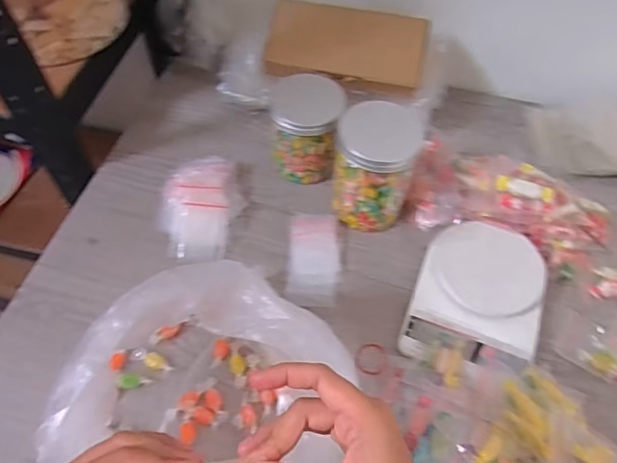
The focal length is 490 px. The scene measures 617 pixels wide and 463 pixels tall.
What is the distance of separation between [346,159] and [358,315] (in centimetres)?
17.0

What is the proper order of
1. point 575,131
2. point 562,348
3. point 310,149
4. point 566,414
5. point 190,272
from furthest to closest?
point 575,131, point 310,149, point 562,348, point 566,414, point 190,272

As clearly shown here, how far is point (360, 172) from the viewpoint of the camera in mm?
518

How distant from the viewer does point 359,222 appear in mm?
576

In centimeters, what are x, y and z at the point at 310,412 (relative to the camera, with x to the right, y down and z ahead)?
(0.1, 9.8, 26.2)

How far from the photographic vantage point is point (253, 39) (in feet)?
2.195

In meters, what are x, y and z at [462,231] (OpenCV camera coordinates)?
(0.176, 0.000, 0.555)

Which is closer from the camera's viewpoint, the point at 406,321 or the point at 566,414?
the point at 566,414

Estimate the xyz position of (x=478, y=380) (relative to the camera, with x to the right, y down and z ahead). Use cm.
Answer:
(16.0, 14.0, 45.5)

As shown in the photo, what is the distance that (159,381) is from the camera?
0.478 meters

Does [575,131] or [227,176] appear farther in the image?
[575,131]

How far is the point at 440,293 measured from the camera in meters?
0.518

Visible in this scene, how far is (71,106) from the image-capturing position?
2.078 feet

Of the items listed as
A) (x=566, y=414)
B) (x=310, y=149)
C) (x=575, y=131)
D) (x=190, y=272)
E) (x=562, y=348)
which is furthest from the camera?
(x=575, y=131)

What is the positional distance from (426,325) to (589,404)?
0.168 m

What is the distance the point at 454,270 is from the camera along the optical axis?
1.735 ft

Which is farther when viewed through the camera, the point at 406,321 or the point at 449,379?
the point at 406,321

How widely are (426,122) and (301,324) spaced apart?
38.1 centimetres

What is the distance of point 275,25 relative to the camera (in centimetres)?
64.3

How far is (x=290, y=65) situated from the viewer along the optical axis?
0.641 m

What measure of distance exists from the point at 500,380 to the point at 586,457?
8.8 centimetres

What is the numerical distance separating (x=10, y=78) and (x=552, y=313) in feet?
2.098

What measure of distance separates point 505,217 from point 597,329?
0.152 meters
